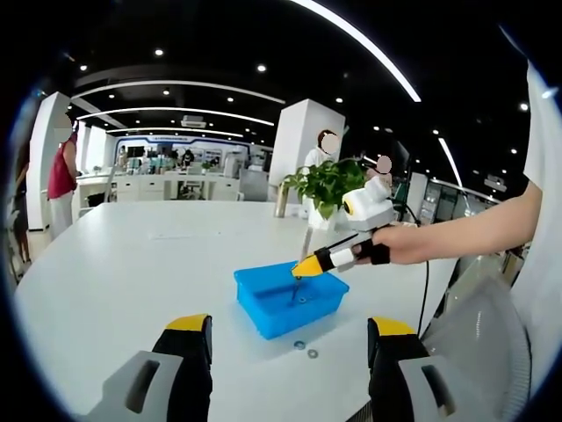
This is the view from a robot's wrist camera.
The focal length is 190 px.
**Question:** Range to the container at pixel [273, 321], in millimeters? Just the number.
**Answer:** 217

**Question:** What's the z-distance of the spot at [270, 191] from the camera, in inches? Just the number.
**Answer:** 112.3

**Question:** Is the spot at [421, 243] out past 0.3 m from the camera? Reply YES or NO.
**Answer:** NO

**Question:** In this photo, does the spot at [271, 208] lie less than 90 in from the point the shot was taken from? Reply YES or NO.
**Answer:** YES

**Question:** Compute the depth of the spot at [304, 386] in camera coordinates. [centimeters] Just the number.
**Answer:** 16.3

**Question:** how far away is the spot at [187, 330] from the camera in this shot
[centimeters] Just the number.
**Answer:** 7.6

